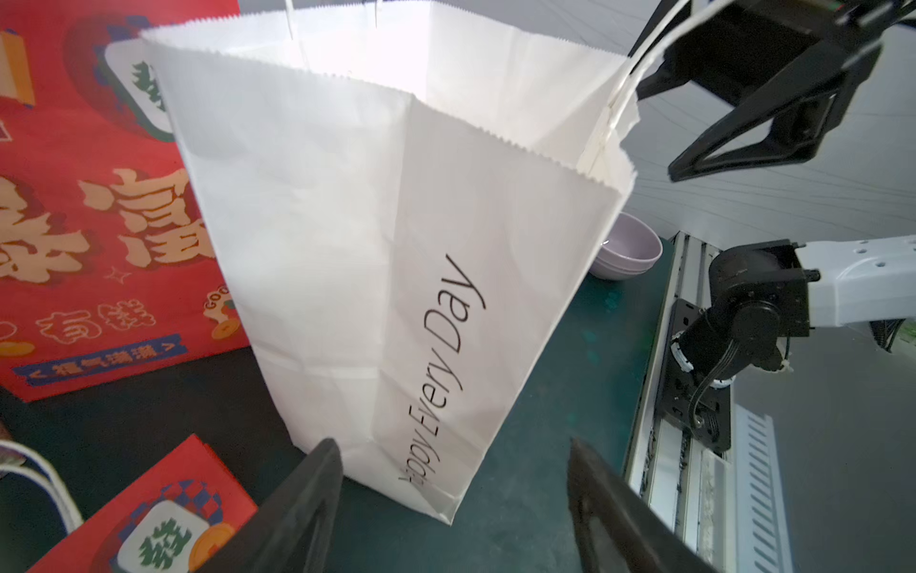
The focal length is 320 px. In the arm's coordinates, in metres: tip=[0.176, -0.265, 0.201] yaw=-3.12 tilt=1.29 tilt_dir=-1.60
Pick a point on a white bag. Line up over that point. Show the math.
White bag: pixel (408, 223)
Going straight down, the gripper lands at: (407, 565)
Offset right in the picture ≈ -0.021 m
Offset up in the picture ≈ 0.057 m
Picture right, in the arm's axes = (cos(yaw), sin(yaw)) = (cos(-3.12), sin(-3.12)) = (-1.000, -0.022)
Picture up, in the arm's axes = (-sin(yaw), cos(yaw)) = (0.022, -1.000)
Move = offset right × picture right + offset up × picture up = -0.021 × (-1.000, -0.022) + 0.057 × (0.022, -1.000) = (0.022, -0.057) m
New position = tip + move = (0.176, -0.265) + (0.022, -0.057) = (0.198, -0.322) m
Distance to move = √(0.022² + (-0.057)²) = 0.061 m
Already lined up (within 0.02 m)? 0.061 ≥ 0.02, so no
